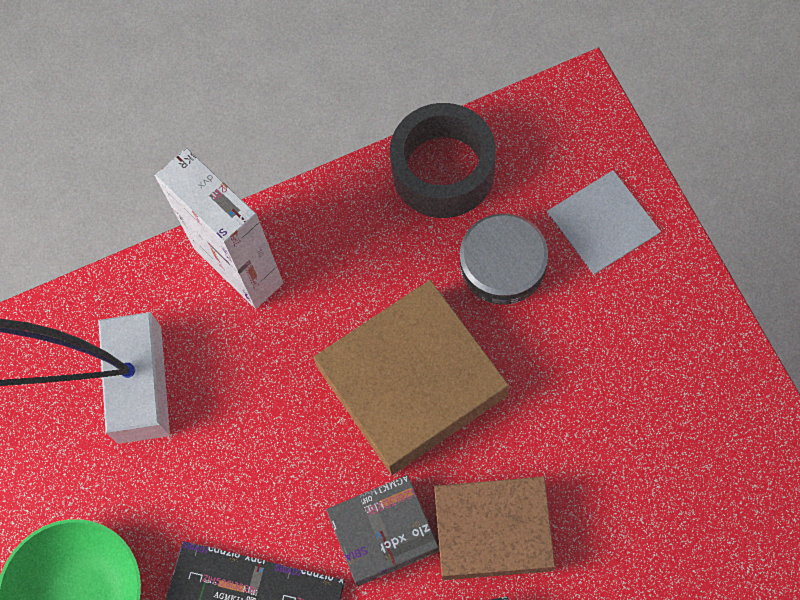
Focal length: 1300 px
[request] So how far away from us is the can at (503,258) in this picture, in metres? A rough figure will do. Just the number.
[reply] 1.2
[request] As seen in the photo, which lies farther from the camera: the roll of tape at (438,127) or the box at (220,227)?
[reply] roll of tape
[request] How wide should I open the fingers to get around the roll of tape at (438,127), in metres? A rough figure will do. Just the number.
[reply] 0.1
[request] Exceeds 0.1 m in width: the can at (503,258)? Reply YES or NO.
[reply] NO
